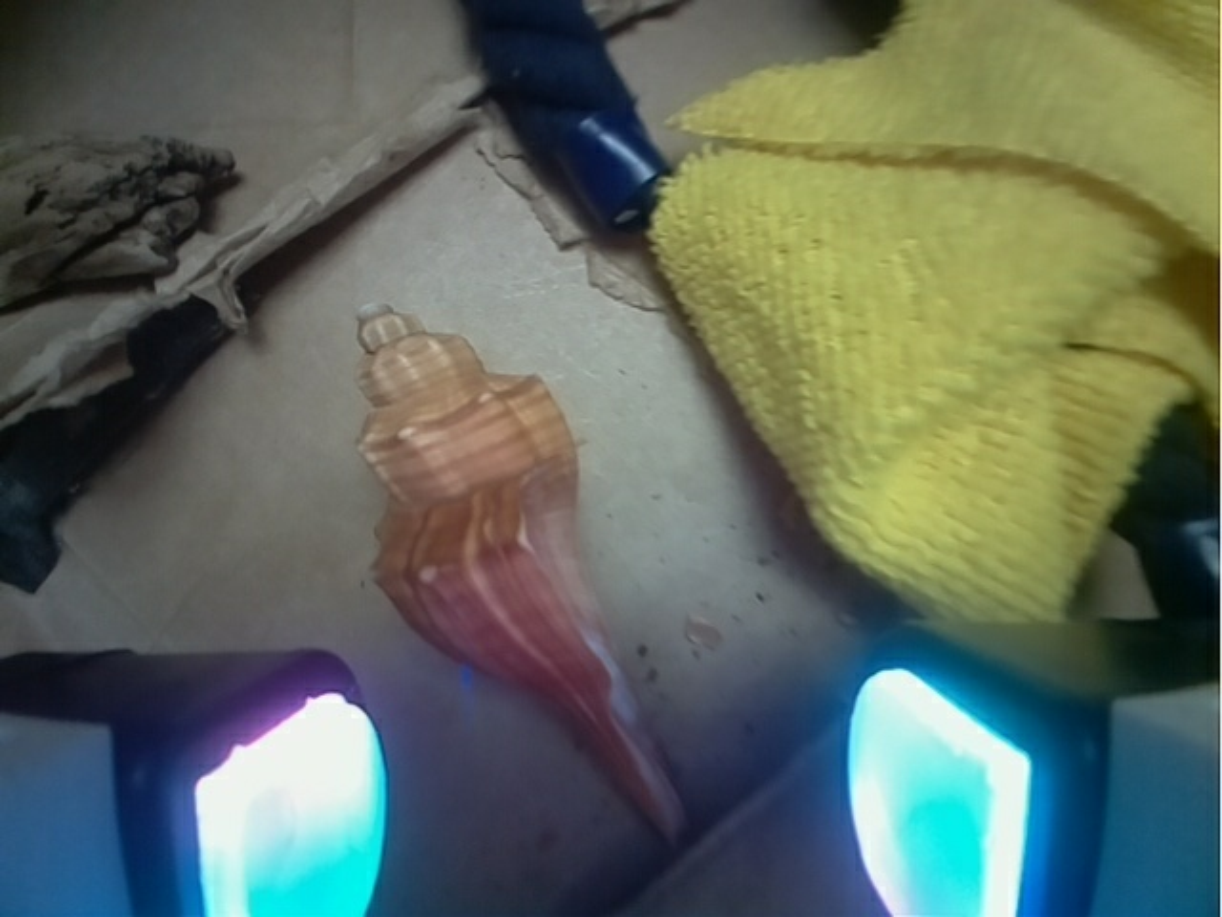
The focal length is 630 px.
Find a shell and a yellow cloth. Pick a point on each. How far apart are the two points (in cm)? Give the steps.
Shell: at (468, 447), depth ~ 6.9 cm
Yellow cloth: at (940, 253), depth ~ 6.6 cm
Gap in the image plane ~ 5.5 cm
Depth gap = 6.9 - 6.6 = 0.3 cm
Total distance = sqrt(gap in the image plane**2 + depth gap**2) = sqrt(5.5**2 + 0.3**2) = 5.5 cm
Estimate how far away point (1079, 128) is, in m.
0.06
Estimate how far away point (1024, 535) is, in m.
0.07
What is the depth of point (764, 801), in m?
0.08
